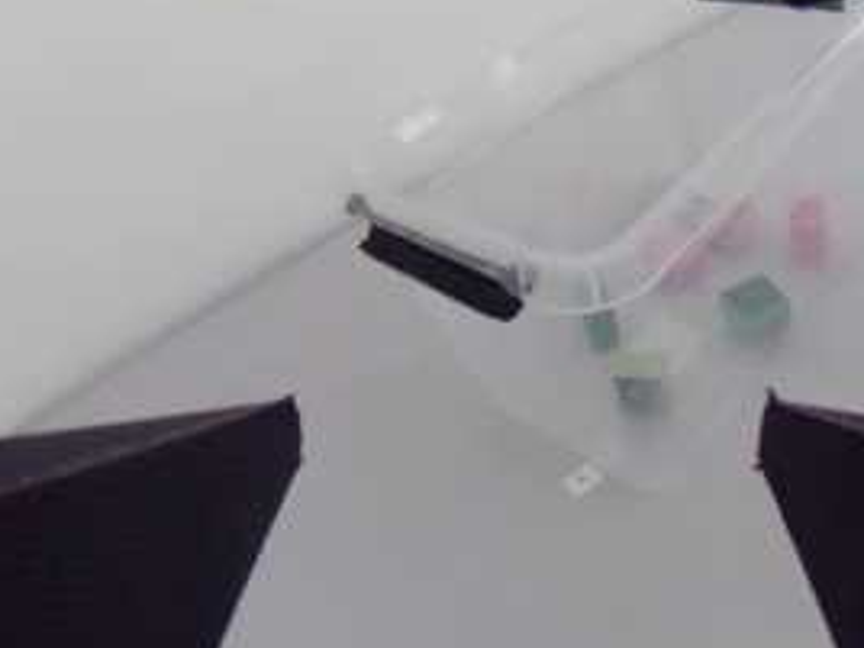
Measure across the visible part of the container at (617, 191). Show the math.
Real size ~ 23.4 cm
Opposite edges: (551, 29), (798, 331)
Apparent size = sqrt((798 - 551)**2 + (331 - 29)**2) = 390 px
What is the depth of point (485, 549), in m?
0.355
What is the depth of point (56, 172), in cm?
50.5
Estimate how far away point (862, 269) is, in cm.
43.7
